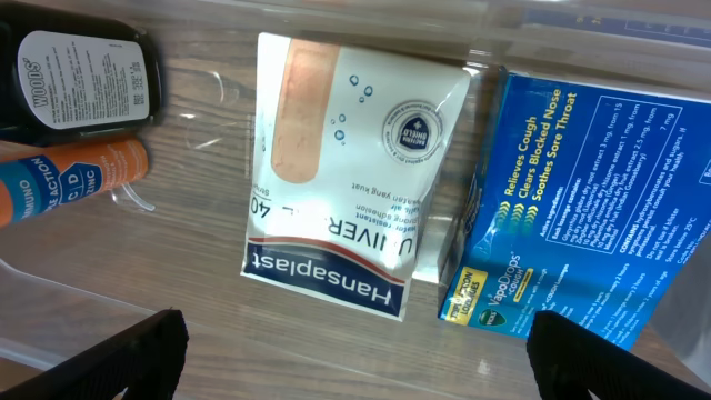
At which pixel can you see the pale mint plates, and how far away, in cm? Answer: No pale mint plates in view.
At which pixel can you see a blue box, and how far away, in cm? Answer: (588, 200), 12.6 cm
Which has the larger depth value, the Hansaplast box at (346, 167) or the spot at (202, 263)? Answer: spot at (202, 263)
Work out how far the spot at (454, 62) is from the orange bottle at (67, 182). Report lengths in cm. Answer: 18.2
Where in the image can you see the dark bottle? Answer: (77, 72)
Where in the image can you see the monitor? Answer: Not in frame.
